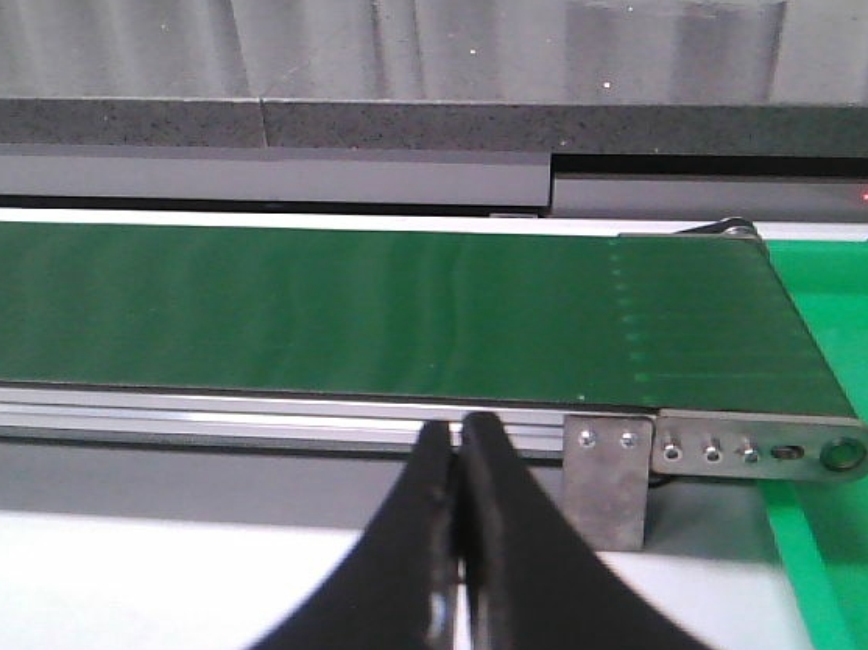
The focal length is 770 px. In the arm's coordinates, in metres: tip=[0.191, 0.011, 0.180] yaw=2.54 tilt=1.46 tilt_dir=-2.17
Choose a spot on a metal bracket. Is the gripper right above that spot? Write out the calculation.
Metal bracket: at (606, 479)
Going straight down, the gripper lands: below the picture
Offset right in the picture: about 0.055 m
Offset up in the picture: about 0.144 m
Picture right, in the arm's axes = (cos(yaw), sin(yaw)) = (cos(2.54), sin(2.54)) = (-0.824, 0.566)
Picture up, in the arm's axes = (-sin(yaw), cos(yaw)) = (-0.566, -0.824)
Move = offset right * picture right + offset up * picture up = 0.055 * (-0.824, 0.566) + 0.144 * (-0.566, -0.824) = (-0.127, -0.088) m
New position = tip + move = (0.191, 0.011) + (-0.127, -0.088) = (0.064, -0.077) m
Length of the move = sqrt((-0.127)^2 + (-0.088)^2) = 0.155 m
Lined up (within 0.02 m)? 0.155 >= 0.02, so no
